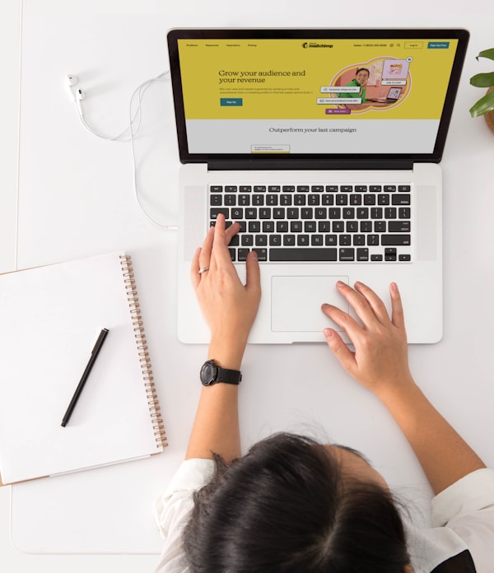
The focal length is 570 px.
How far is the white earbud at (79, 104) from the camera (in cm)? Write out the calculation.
Opposite edges: (82, 88), (80, 118)
Real size parallel to the image plane: about 4.6 cm
Size in pixels = sqrt((82 - 80)^2 + (118 - 88)^2) = 30 px
Depth = focal length * real size / size in pixels = 570 * 4.6 / 30 = 87.4 cm
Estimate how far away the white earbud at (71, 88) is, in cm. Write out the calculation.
Opposite edges: (74, 75), (71, 99)
Real size parallel to the image plane: about 3.9 cm
Size in pixels = sqrt((74 - 71)^2 + (99 - 75)^2) = 24 px
Depth = focal length * real size / size in pixels = 570 * 3.9 / 24 = 92.6 cm
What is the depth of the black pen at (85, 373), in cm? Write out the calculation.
Opposite edges: (106, 328), (61, 427)
Real size parallel to the image plane: about 16.2 cm
Size in pixels = sqrt((106 - 61)^2 + (427 - 328)^2) = 109 px
Depth = focal length * real size / size in pixels = 570 * 16.2 / 109 = 84.7 cm
